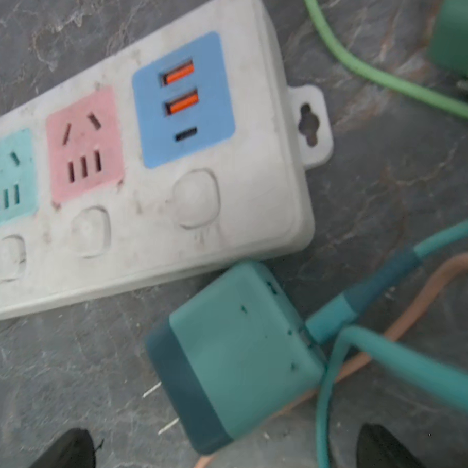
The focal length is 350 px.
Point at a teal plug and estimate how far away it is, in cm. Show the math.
Location: (233, 352)
Opposite edges: (169, 397), (296, 311)
Size in the image = sqrt((296 - 169)**2 + (397 - 311)**2) = 153 px
Physical size ~ 4.7 cm
Depth = focal length * physical size / size in the image = 350 * 4.7 / 153 = 10.8 cm
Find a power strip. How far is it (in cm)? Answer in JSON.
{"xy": [130, 183], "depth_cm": 11.8}
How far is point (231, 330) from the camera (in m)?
0.104
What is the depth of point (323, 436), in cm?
11.4
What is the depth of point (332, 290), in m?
0.119
